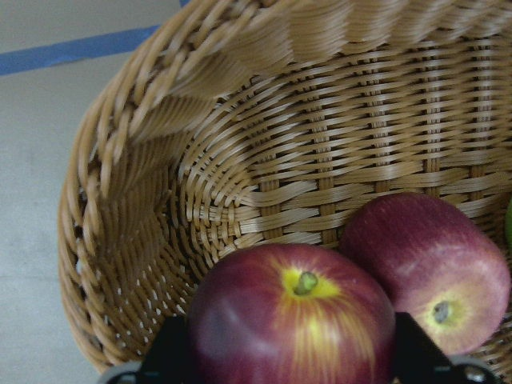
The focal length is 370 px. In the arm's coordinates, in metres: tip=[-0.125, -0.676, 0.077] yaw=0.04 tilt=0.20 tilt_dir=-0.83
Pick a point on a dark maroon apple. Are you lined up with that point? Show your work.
Dark maroon apple: at (292, 328)
Spot straight below the gripper: (262, 258)
Offset right in the picture ≈ -0.006 m (as if seen from straight overhead; perspective puts the point's pixel right of the landing spot)
Offset up in the picture ≈ 0.026 m (as if seen from straight overhead; perspective puts the point's pixel below the landing spot)
Picture right, in the arm's axes = (cos(yaw), sin(yaw)) = (cos(0.04), sin(0.04)) = (0.999, 0.040)
Picture up, in the arm's axes = (-sin(yaw), cos(yaw)) = (-0.040, 0.999)
Move = offset right × picture right + offset up × picture up = -0.006 × (0.999, 0.040) + 0.026 × (-0.040, 0.999) = (-0.007, 0.026) m
Goal = tip + move = (-0.125, -0.676) + (-0.007, 0.026) = (-0.132, -0.650) m
Distance to move = √((-0.007)² + 0.026²) = 0.027 m
Lined up (within 0.02 m)? 0.027 ≥ 0.02, so no
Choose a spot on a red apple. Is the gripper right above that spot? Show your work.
Red apple: at (432, 268)
Spot straight below the gripper: (262, 258)
Offset right in the picture ≈ 0.067 m
Offset up in the picture ≈ 0.020 m (as if seen from straight overhead; perspective puts the point's pixel below the landing spot)
Picture right, in the arm's axes = (cos(yaw), sin(yaw)) = (cos(0.04), sin(0.04)) = (0.999, 0.040)
Picture up, in the arm's axes = (-sin(yaw), cos(yaw)) = (-0.040, 0.999)
Move = offset right × picture right + offset up × picture up = 0.067 × (0.999, 0.040) + 0.020 × (-0.040, 0.999) = (0.066, 0.023) m
Goal = tip + move = (-0.125, -0.676) + (0.066, 0.023) = (-0.059, -0.653) m
Distance to move = √(0.066² + 0.023²) = 0.070 m
Lined up (within 0.02 m)? 0.070 ≥ 0.02, so no
